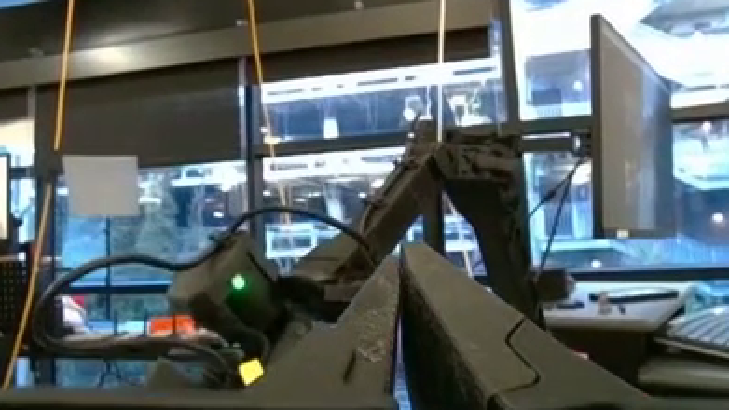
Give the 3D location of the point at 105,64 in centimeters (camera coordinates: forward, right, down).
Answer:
(350.9, -157.1, -85.2)

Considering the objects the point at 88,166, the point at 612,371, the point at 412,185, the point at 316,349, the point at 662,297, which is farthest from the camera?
the point at 88,166

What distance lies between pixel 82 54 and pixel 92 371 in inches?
74.85

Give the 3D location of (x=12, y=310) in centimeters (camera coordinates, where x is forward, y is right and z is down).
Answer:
(210.8, -126.8, 37.8)

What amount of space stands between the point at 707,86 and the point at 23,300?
10.676 feet

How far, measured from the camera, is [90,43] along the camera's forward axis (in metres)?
3.544

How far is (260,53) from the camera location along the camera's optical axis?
3368 millimetres

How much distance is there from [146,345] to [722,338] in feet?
5.645

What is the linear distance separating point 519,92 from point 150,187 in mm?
2175

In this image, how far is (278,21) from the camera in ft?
11.006

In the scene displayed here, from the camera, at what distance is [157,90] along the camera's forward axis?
3502 millimetres

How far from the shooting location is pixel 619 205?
1.049 metres

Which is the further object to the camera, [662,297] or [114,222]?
[114,222]

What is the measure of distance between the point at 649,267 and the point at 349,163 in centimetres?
163.9

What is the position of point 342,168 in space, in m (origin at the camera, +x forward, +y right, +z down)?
(3.362, -0.131, -0.207)

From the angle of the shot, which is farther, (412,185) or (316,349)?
(412,185)

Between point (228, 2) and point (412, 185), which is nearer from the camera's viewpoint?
point (412, 185)

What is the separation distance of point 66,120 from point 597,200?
346.8 centimetres

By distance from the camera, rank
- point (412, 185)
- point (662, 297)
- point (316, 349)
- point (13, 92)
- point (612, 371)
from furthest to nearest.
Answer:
1. point (13, 92)
2. point (662, 297)
3. point (612, 371)
4. point (412, 185)
5. point (316, 349)

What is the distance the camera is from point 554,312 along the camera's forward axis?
1.160 meters

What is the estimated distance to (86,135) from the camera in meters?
3.570

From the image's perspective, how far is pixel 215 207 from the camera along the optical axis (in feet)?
11.399

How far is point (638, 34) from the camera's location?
3.144m
